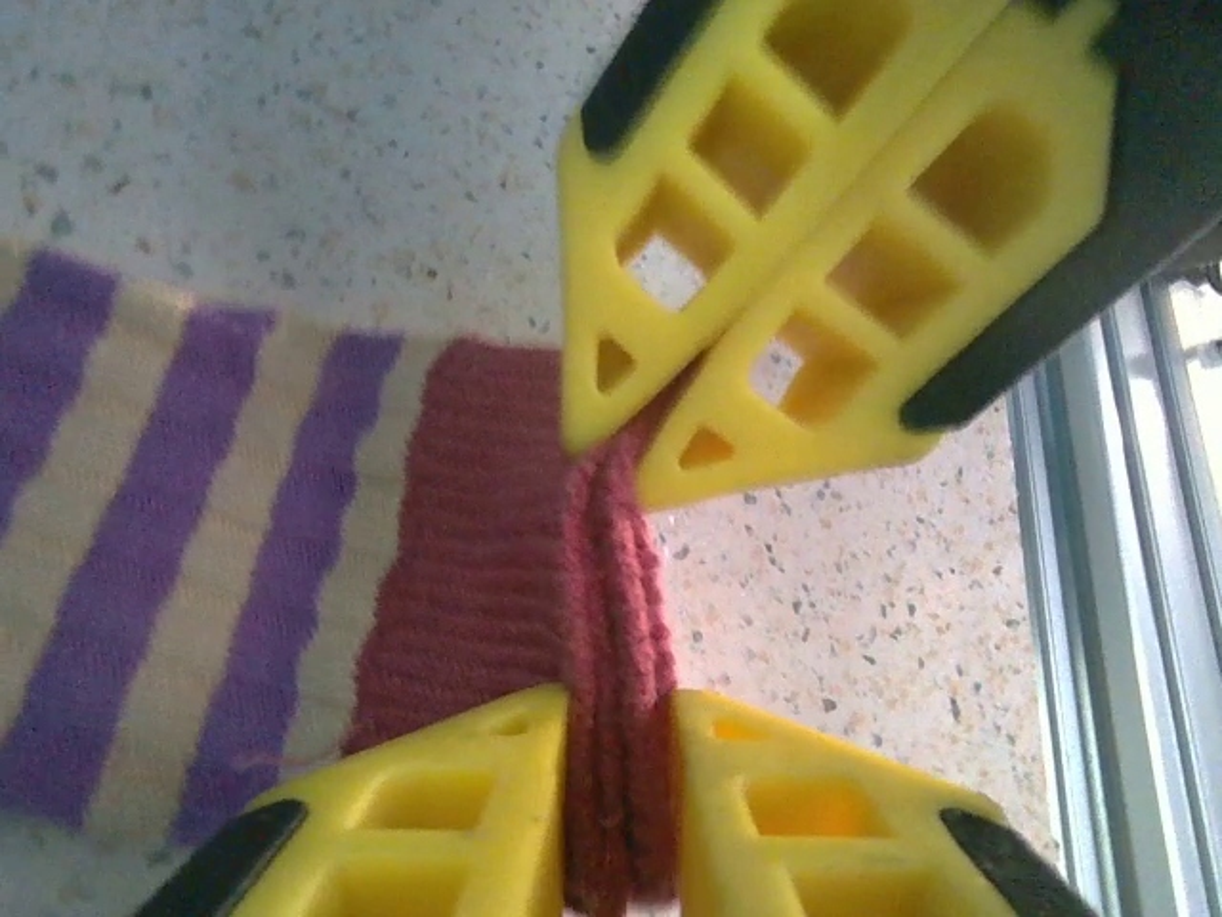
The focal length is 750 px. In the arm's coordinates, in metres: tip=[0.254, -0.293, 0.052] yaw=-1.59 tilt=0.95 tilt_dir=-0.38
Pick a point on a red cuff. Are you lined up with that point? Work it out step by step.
Red cuff: at (497, 518)
Spot straight below the gripper: (620, 730)
Error right in the picture ~ -0.015 m
Error up in the picture ~ 0.030 m
Picture right, in the arm's axes = (cos(yaw), sin(yaw)) = (cos(-1.59), sin(-1.59)) = (-0.019, -1.000)
Picture up, in the arm's axes = (-sin(yaw), cos(yaw)) = (1.000, -0.019)
Move = error right * picture right + error up * picture up = -0.015 * (-0.019, -1.000) + 0.030 * (1.000, -0.019) = (0.030, 0.014) m
New position = tip + move = (0.254, -0.293) + (0.030, 0.014) = (0.284, -0.279) m
Length of the move = sqrt(0.030**2 + 0.014**2) = 0.033 m
Lined up (within 0.02 m)? 0.033 >= 0.02, so no
